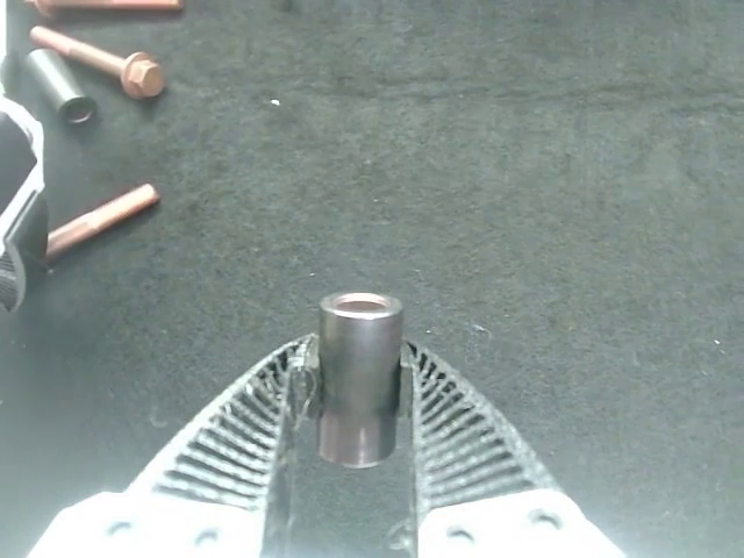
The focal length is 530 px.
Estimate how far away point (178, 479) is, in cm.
8.5
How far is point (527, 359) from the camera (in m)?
0.215
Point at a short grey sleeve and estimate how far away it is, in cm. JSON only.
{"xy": [59, 84], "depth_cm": 26.3}
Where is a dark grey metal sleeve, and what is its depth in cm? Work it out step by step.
Pixel: (359, 395)
Edge pixels: (321, 380), (400, 380)
Span in pixels = 400 - 321 = 79 px
Real span ≈ 1.8 cm
Depth = focal length × real span / span in pixels = 530 × 1.8 / 79 = 12.1 cm
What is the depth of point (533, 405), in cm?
21.1
